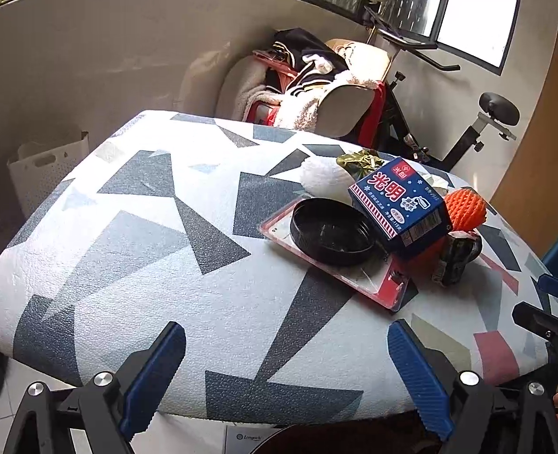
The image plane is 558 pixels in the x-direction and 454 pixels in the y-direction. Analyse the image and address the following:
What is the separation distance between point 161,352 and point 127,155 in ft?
1.314

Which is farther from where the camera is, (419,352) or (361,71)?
(361,71)

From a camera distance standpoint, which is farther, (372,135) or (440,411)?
(372,135)

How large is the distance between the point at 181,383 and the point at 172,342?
9.2cm

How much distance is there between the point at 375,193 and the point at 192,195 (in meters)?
0.221

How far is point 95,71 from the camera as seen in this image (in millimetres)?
757

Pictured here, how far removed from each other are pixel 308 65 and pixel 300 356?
3.535ft

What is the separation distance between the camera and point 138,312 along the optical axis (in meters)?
0.192

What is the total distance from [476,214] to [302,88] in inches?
34.62

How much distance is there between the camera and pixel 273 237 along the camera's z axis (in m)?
0.278

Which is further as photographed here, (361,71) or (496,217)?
(361,71)

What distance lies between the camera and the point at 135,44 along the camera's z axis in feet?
2.615

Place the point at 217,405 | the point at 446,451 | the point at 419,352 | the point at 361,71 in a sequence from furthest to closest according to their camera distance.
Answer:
1. the point at 361,71
2. the point at 217,405
3. the point at 419,352
4. the point at 446,451

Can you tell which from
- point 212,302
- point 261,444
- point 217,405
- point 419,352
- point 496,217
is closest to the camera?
point 419,352

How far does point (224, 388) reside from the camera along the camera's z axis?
16.3 centimetres

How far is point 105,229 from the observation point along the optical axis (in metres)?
0.253

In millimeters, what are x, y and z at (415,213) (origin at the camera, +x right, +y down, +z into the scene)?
(143, -17, 261)

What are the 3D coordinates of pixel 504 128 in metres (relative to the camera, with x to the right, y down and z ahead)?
(0.957, -0.449, 0.808)

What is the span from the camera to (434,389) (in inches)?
2.50

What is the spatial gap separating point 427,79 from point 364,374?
5.356 feet

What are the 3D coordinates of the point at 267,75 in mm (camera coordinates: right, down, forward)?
(-54, -672, 1077)

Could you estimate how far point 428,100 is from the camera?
1276 mm

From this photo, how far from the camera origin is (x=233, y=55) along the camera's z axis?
1091mm
